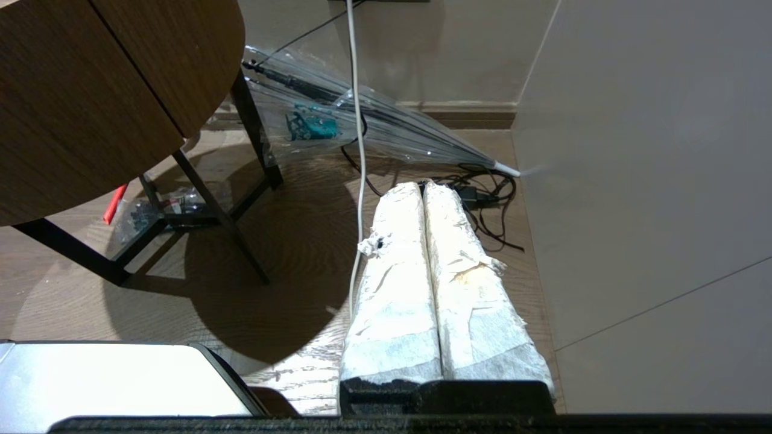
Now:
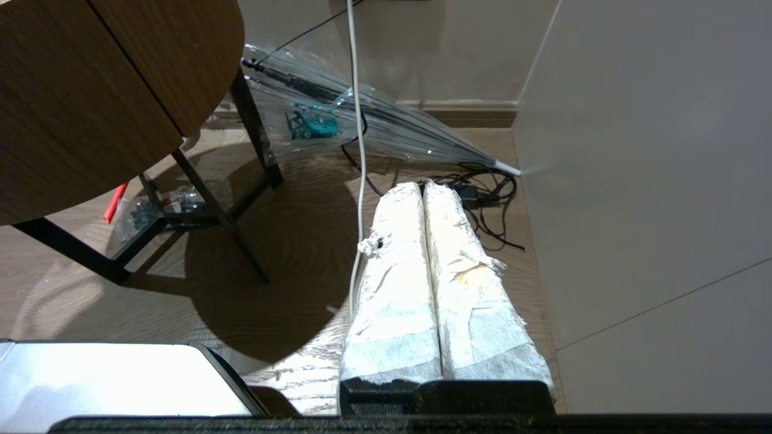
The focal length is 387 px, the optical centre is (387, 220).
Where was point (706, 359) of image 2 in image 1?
[705, 359]
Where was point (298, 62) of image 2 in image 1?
[298, 63]
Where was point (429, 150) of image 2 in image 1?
[429, 152]
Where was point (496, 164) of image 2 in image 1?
[495, 165]
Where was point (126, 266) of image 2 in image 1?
[126, 267]
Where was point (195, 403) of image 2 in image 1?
[195, 403]
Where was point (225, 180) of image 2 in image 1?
[225, 181]
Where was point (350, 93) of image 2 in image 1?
[349, 94]
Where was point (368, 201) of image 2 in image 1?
[368, 202]
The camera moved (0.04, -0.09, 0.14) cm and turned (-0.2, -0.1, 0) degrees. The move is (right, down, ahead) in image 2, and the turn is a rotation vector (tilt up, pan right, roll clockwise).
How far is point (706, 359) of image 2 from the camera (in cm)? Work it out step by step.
Same point in image 1: (705, 359)
Lens distortion: small
With the camera's turn undone = (705, 359) rotated by (0.2, 0.1, 0) degrees = (706, 358)
Parallax in y = 358 - 359 = -1 px, too small to triangulate
Estimated depth: about 31.6 cm
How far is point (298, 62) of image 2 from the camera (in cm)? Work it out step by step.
Same point in image 1: (298, 63)
Lens distortion: small
With the camera's turn undone = (298, 63) rotated by (0.2, 0.1, 0) degrees = (299, 61)
Parallax in x = 299 - 298 = 1 px, too small to triangulate
Estimated depth: about 73.7 cm
